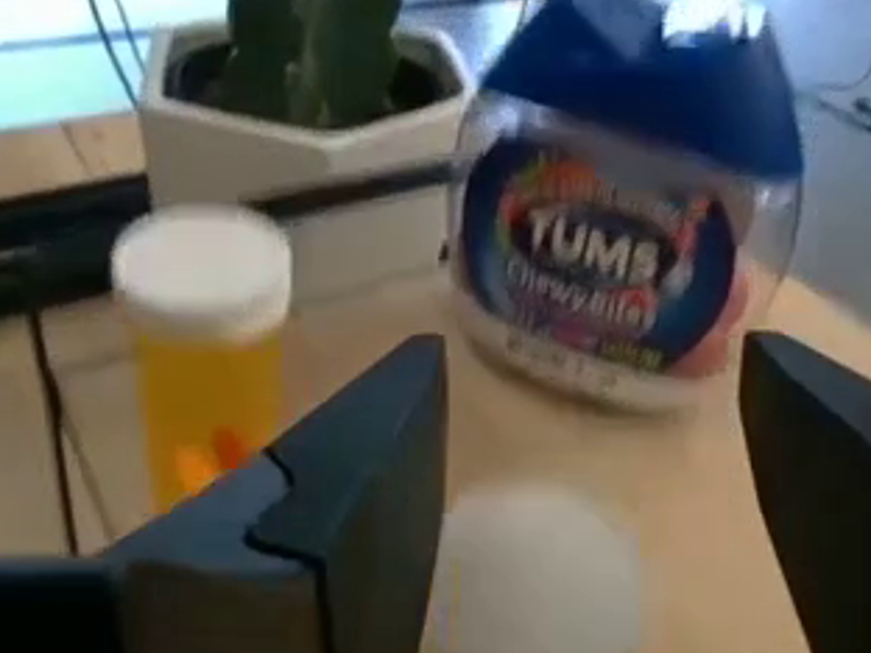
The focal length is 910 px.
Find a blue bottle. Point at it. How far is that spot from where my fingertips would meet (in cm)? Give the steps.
Where the fingertips would meet: at (611, 367), depth ≈ 10.9 cm
Blue bottle: at (623, 246), depth ≈ 18.8 cm
Ahead = object depth − fingertip depth = 18.8 − 10.9 = 7.9 cm
Right of the fingertips ≈ 1.0 cm
Down from the fingertips ≈ -1.2 cm
Distance = √(ahead² + right² + down²) = √(7.9² + 1.0² + (-1.2)²) = 8.1 cm
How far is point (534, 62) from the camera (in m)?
0.18
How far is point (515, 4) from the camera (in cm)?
333.2
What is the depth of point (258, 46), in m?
0.35
